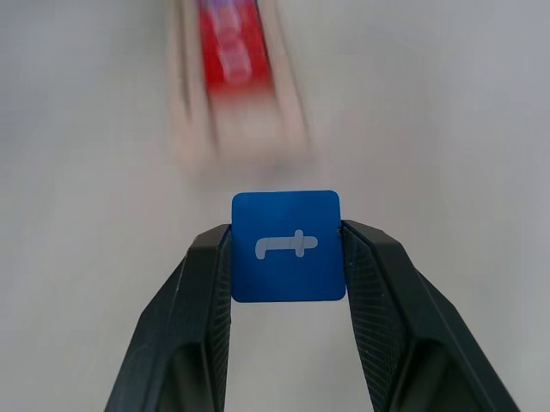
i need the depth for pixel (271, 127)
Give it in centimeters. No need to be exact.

18

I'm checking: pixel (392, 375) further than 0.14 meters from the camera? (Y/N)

N.

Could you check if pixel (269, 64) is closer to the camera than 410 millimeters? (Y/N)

Y.

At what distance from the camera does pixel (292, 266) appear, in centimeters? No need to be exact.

9

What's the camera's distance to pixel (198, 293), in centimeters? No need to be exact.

6

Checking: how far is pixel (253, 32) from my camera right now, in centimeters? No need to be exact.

19

